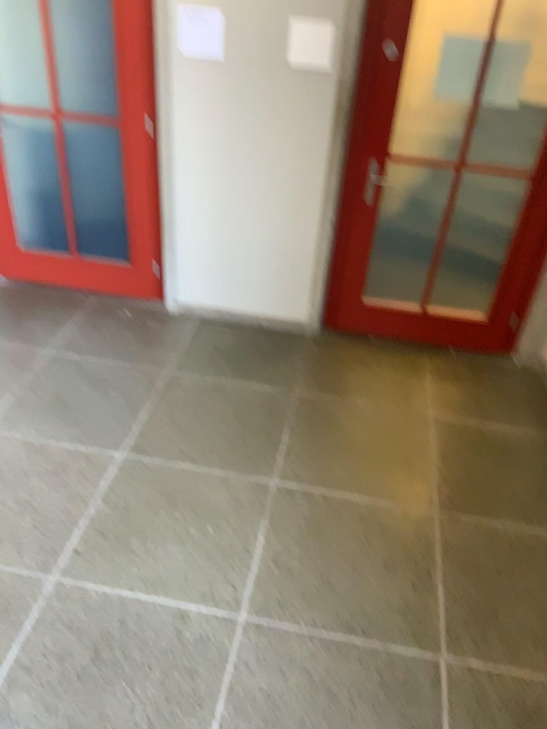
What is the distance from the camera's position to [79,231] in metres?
3.81

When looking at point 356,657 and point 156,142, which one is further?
point 156,142

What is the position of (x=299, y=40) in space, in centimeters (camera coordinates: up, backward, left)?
(153, -294, -13)

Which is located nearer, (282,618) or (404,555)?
(282,618)

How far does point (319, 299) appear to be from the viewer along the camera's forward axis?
372 cm

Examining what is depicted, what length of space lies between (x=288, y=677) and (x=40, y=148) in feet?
10.9

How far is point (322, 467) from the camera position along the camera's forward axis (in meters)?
2.86

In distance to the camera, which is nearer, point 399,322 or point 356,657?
point 356,657

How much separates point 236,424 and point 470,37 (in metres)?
2.19

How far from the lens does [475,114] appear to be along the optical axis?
3.06 meters

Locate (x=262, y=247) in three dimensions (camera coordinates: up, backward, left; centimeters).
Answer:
(65, -362, 6)

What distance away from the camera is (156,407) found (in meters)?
3.13

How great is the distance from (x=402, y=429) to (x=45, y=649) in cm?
188

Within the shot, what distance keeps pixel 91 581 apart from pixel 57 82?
103 inches

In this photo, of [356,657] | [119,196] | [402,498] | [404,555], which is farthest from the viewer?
[119,196]

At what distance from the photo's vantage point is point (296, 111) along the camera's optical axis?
3152 millimetres

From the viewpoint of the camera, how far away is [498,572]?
244cm

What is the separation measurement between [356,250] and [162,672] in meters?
2.43

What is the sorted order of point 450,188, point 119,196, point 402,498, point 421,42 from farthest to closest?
1. point 119,196
2. point 450,188
3. point 421,42
4. point 402,498

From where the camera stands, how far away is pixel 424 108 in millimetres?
3100

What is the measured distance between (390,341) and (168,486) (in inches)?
69.7

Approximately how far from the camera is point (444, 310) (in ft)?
12.2

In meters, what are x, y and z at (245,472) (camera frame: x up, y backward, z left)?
(-0.53, -2.80, 0.13)
